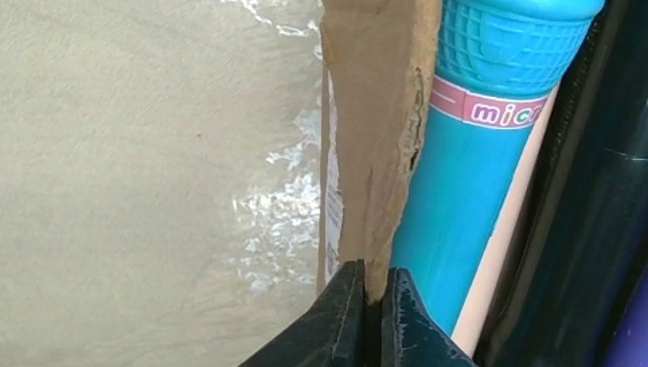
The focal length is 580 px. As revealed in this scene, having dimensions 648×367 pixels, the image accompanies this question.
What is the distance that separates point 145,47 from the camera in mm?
277

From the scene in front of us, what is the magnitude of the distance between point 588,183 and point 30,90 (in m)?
0.25

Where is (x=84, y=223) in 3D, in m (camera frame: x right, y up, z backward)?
(-0.118, -0.020, -0.308)

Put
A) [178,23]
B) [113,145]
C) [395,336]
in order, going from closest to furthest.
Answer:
[395,336] → [178,23] → [113,145]

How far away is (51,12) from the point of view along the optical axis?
0.902 ft

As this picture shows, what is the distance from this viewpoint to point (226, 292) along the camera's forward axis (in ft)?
1.04

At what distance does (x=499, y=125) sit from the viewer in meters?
0.14

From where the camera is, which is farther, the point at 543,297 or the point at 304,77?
the point at 304,77

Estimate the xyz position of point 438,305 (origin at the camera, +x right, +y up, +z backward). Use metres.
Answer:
(0.036, -0.038, -0.179)

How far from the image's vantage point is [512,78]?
131 mm

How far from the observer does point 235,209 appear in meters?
0.30

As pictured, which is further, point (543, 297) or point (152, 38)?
point (152, 38)

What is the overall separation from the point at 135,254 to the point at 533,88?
237mm

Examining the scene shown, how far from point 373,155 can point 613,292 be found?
0.407 feet

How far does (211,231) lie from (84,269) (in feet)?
0.23

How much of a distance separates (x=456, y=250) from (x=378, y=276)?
0.05 m

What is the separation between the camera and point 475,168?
0.15 meters

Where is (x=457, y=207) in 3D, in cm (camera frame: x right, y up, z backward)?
(3.7, -0.7, -15.7)

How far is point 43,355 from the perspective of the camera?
0.34 meters

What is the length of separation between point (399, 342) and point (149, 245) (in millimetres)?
242

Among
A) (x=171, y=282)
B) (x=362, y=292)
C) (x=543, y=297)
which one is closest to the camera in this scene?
(x=362, y=292)

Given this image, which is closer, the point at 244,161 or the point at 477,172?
the point at 477,172

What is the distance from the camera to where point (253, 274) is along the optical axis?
31.3 cm
